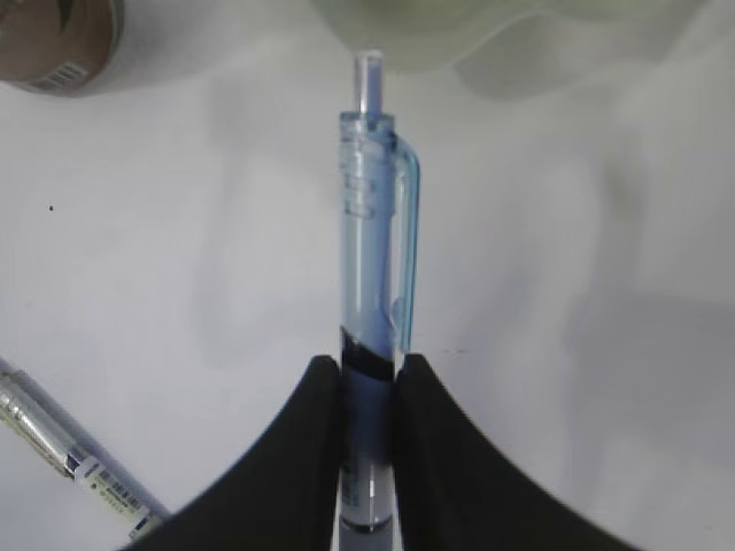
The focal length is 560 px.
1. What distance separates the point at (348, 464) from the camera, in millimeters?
About 114 mm.
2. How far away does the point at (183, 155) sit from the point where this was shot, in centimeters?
About 23.4 cm.
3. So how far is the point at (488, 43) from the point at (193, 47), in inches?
About 4.7 in.
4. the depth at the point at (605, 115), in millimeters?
About 221 mm.
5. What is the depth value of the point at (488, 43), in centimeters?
About 22.4 cm.
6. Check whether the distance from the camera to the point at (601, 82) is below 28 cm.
Yes.
